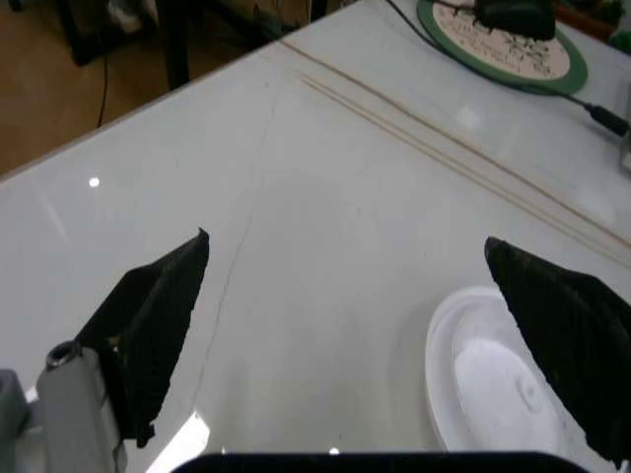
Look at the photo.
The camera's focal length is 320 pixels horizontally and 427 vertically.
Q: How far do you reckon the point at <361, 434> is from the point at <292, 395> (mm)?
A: 39
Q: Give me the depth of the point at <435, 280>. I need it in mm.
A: 225
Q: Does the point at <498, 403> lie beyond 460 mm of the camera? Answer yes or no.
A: no
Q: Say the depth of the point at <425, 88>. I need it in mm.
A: 371
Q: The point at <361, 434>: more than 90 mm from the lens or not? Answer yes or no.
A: yes
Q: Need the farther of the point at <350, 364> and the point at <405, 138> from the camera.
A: point at <405, 138>
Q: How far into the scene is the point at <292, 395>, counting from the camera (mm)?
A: 171
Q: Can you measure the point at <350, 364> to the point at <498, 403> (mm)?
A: 87
